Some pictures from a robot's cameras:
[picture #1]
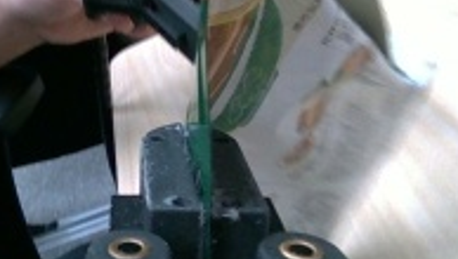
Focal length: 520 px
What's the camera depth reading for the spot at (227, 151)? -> Roughly 10.4 cm from the viewpoint.
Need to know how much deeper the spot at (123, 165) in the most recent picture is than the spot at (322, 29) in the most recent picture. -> Approximately 19.3 cm.
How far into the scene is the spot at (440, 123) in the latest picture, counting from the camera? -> It's roughly 29.3 cm from the lens.
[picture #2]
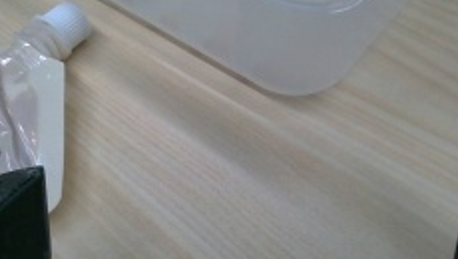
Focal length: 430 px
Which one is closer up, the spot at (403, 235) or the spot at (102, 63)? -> The spot at (403, 235), by the look of it.
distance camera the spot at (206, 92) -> It's 17.2 cm away.
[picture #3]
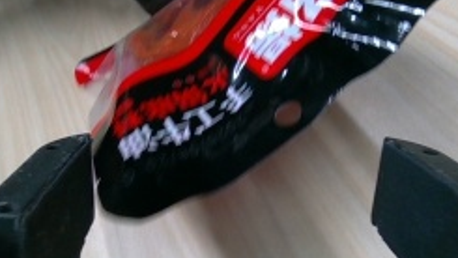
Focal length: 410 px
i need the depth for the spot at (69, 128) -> 20.5 cm, roughly.
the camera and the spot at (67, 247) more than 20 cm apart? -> No
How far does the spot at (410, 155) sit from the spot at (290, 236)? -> 6.8 cm
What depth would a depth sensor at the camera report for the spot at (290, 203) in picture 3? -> It's about 15.4 cm away.
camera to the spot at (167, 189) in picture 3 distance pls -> Looks like 11.5 cm.
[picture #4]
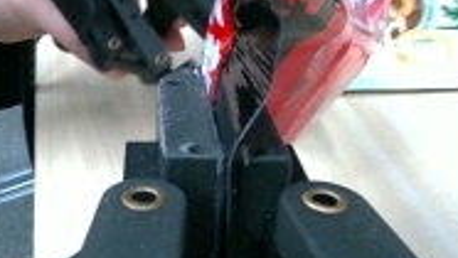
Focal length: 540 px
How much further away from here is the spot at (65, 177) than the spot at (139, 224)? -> 25.1 cm more distance.
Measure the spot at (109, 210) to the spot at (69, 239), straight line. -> They're about 23.0 cm apart.
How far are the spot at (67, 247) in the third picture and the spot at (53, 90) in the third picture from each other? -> About 16.7 cm, straight-line.
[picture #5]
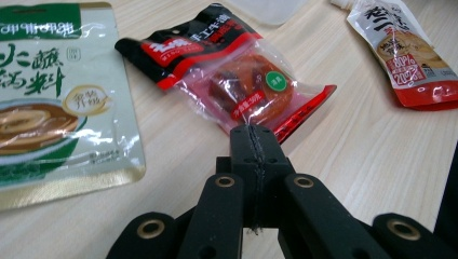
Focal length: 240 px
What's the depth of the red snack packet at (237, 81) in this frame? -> Around 17.0 cm.
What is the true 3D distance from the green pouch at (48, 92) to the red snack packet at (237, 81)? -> roughly 13.1 cm
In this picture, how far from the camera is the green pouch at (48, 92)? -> It's 16.0 cm away.
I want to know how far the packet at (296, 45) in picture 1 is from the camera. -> Roughly 15.0 cm.
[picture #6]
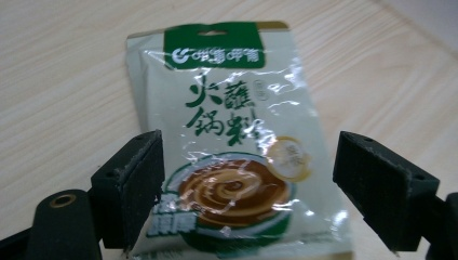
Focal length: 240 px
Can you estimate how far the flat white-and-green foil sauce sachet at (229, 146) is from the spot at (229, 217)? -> Best guess: 4.0 cm.
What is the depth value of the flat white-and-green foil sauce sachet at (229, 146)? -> About 14.1 cm from the camera.
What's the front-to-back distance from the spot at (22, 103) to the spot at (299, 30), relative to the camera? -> Just about 3.3 cm.
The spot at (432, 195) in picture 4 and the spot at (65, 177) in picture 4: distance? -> Somewhere around 19.6 cm.
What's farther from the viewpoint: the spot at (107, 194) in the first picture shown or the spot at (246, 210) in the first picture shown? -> the spot at (107, 194) in the first picture shown
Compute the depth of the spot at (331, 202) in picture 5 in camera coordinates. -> That's 6.1 cm.
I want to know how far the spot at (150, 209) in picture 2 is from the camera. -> Estimated at 14.2 cm.
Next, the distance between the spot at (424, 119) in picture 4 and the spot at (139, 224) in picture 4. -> 24.7 cm or so.
